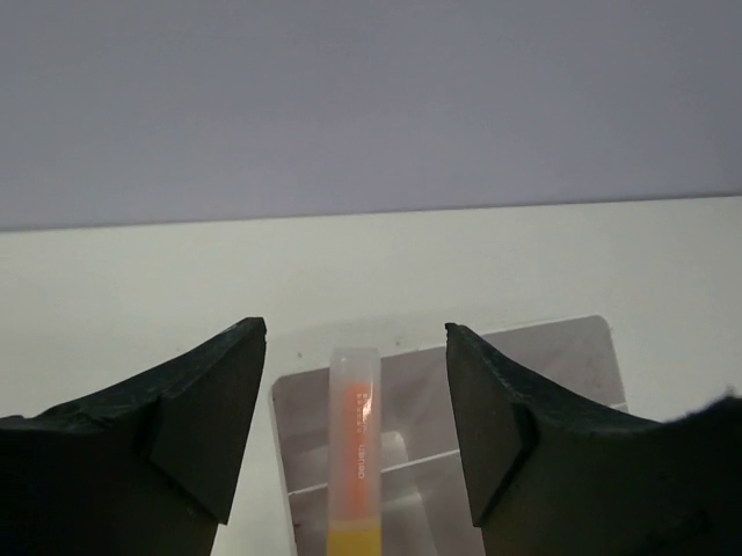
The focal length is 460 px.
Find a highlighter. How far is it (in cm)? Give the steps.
Position in the image: (354, 481)
Edge pixels: (329, 451), (379, 451)
Apparent size = 379 - 329 = 50 px
Actual size: about 2.2 cm
Depth = focal length * actual size / apparent size = 460 * 2.2 / 50 = 20.2 cm
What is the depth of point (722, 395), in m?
0.40
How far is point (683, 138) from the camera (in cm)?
46.7
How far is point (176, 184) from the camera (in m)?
0.37
